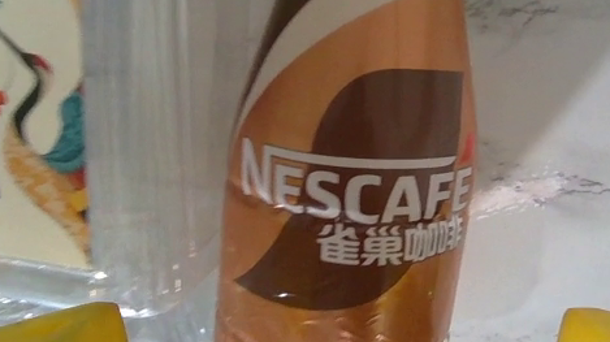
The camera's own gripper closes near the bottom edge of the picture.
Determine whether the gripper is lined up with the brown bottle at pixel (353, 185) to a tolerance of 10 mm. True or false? False.
